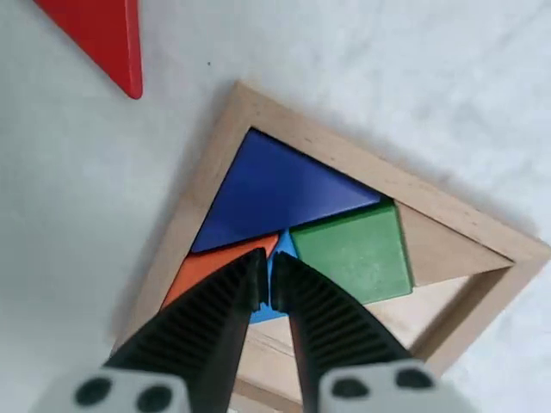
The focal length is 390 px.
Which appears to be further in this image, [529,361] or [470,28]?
[529,361]

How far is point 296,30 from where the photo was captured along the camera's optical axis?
4.80 inches

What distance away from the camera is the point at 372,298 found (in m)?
0.144

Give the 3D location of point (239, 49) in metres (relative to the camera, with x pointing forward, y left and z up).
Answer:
(0.124, 0.010, 0.048)

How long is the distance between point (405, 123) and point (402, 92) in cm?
1.0

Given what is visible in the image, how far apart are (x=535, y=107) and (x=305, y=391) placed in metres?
0.116

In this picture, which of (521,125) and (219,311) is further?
(521,125)

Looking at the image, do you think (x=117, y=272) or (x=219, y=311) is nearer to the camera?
(x=219, y=311)

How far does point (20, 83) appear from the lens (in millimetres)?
129

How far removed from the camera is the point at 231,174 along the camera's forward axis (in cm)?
12.9

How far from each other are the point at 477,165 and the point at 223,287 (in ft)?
0.317

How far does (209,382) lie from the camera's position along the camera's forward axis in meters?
0.083

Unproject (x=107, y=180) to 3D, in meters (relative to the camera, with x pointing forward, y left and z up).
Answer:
(0.140, 0.059, 0.007)

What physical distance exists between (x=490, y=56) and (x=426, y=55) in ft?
0.066

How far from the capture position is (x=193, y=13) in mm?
121

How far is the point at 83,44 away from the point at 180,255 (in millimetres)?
75

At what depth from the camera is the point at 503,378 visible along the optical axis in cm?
17.2

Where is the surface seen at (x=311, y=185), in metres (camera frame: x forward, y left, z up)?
(0.130, -0.014, 0.005)

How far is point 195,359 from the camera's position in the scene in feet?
0.273

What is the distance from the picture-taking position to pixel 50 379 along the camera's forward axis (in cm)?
17.6

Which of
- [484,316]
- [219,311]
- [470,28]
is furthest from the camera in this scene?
[484,316]

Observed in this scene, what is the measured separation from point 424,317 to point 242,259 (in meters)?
0.085

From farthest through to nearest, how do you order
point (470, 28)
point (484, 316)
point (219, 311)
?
point (484, 316) > point (470, 28) > point (219, 311)
